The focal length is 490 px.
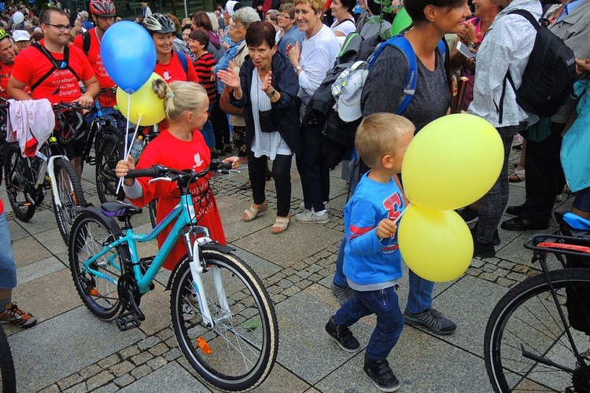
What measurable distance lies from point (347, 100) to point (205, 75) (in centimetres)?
381

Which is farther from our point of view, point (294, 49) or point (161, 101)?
point (294, 49)

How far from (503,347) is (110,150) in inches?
173

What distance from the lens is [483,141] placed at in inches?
73.7

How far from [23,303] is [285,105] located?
8.87 feet

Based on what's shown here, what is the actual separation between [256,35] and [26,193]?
3074 millimetres

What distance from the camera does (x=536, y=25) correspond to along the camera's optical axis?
3.55m

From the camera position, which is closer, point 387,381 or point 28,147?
point 387,381

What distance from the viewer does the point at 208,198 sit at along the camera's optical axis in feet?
9.89

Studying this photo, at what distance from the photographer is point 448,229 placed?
6.75 feet

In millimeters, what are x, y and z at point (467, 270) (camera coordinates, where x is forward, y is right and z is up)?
(3838, 1340, -577)

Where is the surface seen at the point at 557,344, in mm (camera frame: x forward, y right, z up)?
(2947, 1563, -884)

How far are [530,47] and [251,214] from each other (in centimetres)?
297

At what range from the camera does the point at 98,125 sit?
18.2 feet

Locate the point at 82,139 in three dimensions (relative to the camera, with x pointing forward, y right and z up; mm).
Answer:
(5008, -2147, 577)

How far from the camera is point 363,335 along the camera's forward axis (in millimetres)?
3168

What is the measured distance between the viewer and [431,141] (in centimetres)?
193

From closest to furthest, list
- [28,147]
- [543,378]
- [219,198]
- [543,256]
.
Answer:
[543,256]
[543,378]
[28,147]
[219,198]

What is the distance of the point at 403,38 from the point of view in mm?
2926

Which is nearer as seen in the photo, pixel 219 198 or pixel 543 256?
pixel 543 256

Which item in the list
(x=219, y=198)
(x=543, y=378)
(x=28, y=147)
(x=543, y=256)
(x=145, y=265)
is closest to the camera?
(x=543, y=256)

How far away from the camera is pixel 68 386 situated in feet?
9.45

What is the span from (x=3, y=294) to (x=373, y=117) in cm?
271
